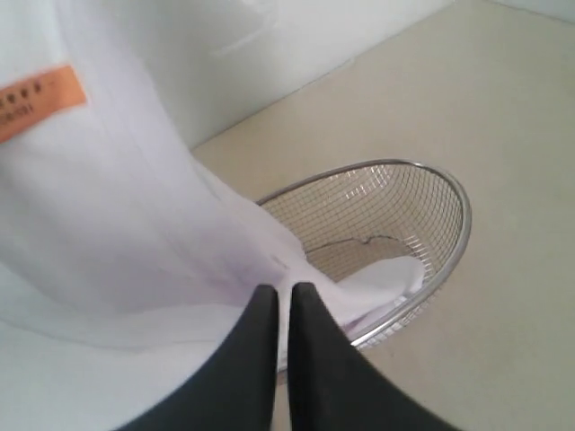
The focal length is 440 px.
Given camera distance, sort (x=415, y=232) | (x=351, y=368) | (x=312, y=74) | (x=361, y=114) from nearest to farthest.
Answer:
1. (x=351, y=368)
2. (x=415, y=232)
3. (x=361, y=114)
4. (x=312, y=74)

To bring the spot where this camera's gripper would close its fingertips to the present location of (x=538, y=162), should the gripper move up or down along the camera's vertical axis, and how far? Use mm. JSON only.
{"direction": "up", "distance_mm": 64}

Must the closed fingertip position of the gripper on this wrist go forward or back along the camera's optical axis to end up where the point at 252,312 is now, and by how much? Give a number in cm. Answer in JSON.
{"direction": "back", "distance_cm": 2.3}

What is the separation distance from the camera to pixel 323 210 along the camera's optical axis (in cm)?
49.5

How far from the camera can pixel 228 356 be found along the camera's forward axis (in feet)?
0.263

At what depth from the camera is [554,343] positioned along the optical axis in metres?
0.296

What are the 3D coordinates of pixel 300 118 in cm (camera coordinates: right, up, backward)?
(2.5, 13.2, -74.7)

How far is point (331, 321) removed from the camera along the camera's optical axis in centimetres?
9.5

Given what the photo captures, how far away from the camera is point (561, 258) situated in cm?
34.0

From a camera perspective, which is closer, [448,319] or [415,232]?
[448,319]

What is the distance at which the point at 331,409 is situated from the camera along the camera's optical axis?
0.064 m

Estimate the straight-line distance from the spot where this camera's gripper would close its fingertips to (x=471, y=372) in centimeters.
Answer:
24.3

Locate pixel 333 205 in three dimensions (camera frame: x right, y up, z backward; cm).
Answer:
(5.3, -0.9, -49.1)

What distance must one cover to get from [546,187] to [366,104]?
0.328 meters

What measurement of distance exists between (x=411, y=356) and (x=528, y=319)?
87 mm

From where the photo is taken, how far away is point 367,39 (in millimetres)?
801

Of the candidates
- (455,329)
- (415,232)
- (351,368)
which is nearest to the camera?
(351,368)

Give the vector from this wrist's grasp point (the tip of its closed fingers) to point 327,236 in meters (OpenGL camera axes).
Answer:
(0.046, -0.010, -0.356)

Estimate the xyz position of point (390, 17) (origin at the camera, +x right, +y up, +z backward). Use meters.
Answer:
(0.184, 0.317, -0.785)

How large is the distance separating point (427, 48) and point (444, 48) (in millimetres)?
33

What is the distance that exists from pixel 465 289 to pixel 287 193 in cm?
21.2

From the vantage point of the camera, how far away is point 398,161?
0.413 m

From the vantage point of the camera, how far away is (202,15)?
0.688 metres

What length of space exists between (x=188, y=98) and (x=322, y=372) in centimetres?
75.0

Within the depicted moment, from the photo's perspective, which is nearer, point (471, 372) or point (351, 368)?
point (351, 368)

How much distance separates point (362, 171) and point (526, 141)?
16.7 cm
